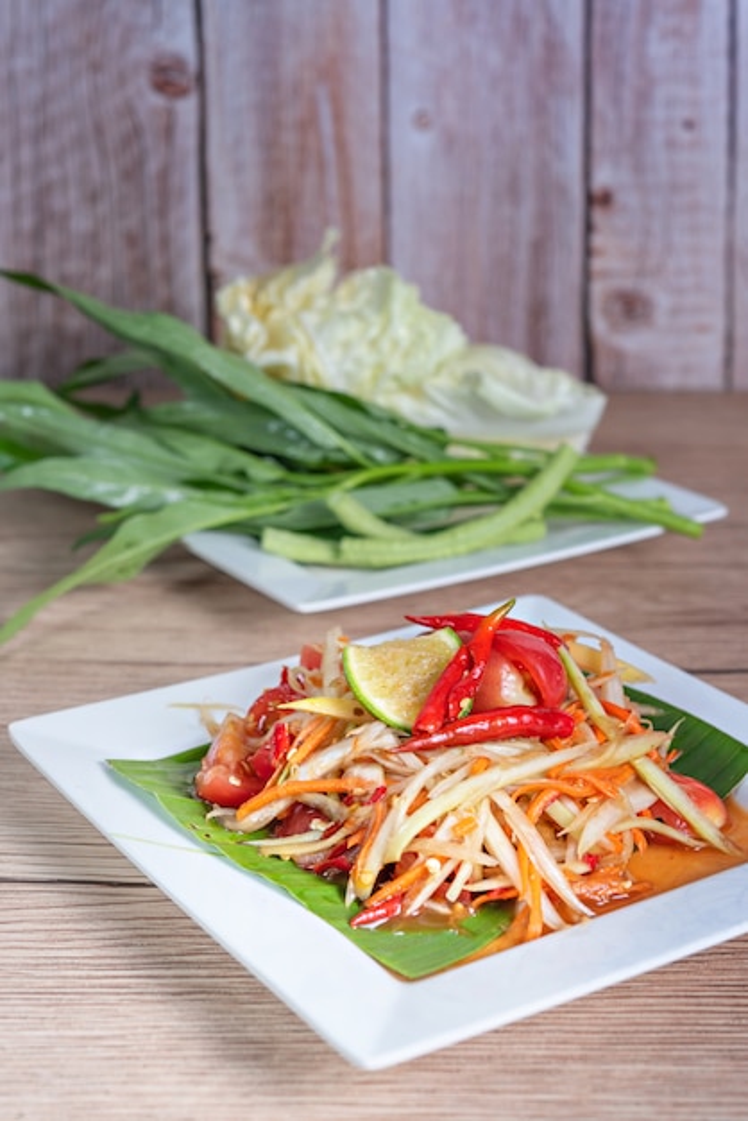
Operator: how wide the tomato slice at (521, 674) is? Reply in plain English.
Robot: Somewhere near 25 mm.
Operator: how wide the red chili pepper at (498, 727) is? Reply in plain English.
Robot: Somewhere near 8 mm.
Operator: Which has the larger depth value, the tomato slice at (521, 674) or the rectangular white plate at (432, 575)? Reply in plain English.
Robot: The rectangular white plate lies farther out.
Operator: Calculate the distance from the lime wedge at (399, 674) to the red chili pepper at (498, 727). Reply in plain English.
Robot: Best guess: 38 mm.
Operator: depth from camera for the shredded carrot at (297, 792)
Reply in plain English.
Robot: About 700 mm.
